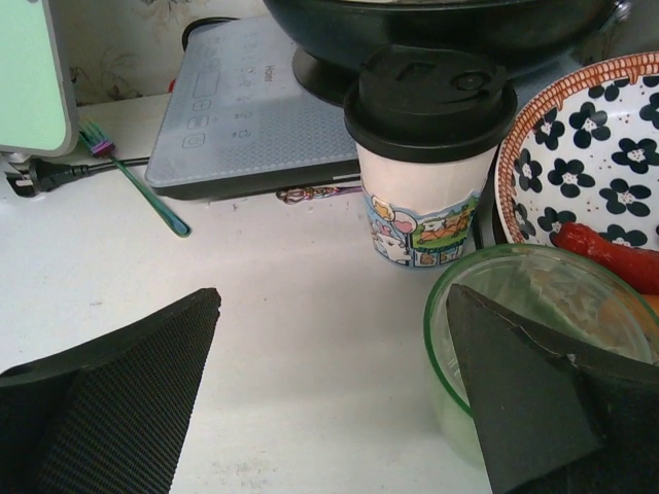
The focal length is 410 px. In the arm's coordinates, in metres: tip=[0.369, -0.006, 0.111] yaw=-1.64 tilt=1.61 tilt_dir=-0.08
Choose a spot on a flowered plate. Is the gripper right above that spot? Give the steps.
Flowered plate: pixel (580, 153)
Spot straight below the gripper: (345, 403)
Gap right in the image ≈ 0.160 m
Gap up in the image ≈ 0.131 m
Image right, in the arm's axes = (cos(yaw), sin(yaw)) = (cos(-1.64), sin(-1.64)) = (-0.069, -0.998)
Image up, in the arm's axes = (-sin(yaw), cos(yaw)) = (0.998, -0.069)
Move = gap right · image right + gap up · image up = 0.160 · (-0.069, -0.998) + 0.131 · (0.998, -0.069) = (0.120, -0.169) m
New position = tip + move = (0.369, -0.006) + (0.120, -0.169) = (0.489, -0.175) m
Length of the move = √(0.120² + (-0.169)²) = 0.207 m
Lined up (within 0.02 m)? 0.207 ≥ 0.02, so no
